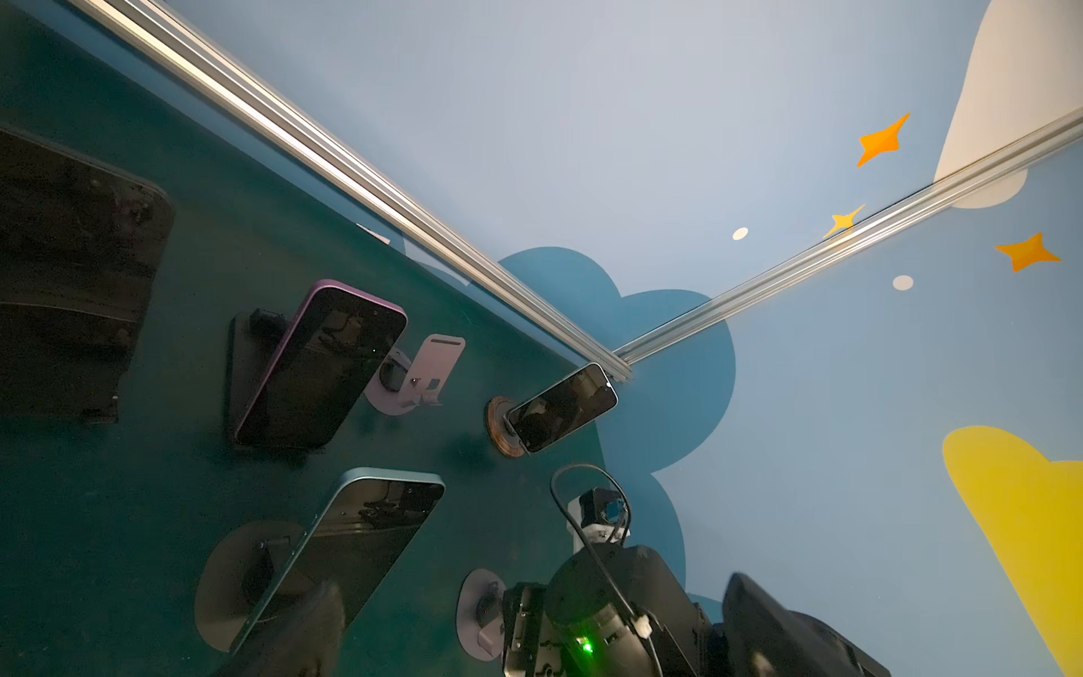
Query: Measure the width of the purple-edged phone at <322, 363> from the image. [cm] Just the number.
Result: 7.0
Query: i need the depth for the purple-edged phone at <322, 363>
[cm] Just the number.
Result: 27.3
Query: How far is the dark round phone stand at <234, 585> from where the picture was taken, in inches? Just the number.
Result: 10.5
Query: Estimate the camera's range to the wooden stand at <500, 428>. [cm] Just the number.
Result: 54.3
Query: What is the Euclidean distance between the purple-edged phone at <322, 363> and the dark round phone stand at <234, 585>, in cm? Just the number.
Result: 15.7
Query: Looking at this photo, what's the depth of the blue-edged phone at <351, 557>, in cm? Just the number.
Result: 22.7
